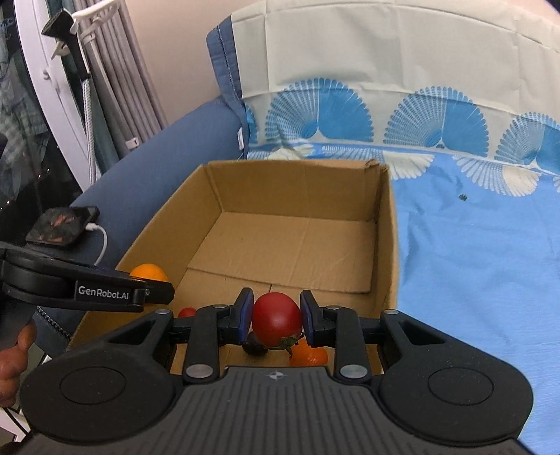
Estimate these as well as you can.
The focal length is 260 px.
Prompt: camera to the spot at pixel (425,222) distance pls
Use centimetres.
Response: Around 39.0 cm.

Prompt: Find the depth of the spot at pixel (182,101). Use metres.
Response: Approximately 0.879 m.

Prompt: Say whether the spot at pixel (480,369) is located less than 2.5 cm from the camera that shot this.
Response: No

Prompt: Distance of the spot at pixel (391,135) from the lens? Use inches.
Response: Depth: 21.3 in.

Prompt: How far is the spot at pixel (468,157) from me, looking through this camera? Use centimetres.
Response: Close to 47.3 cm.

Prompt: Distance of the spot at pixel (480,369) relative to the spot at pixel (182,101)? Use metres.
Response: approx 1.085 m

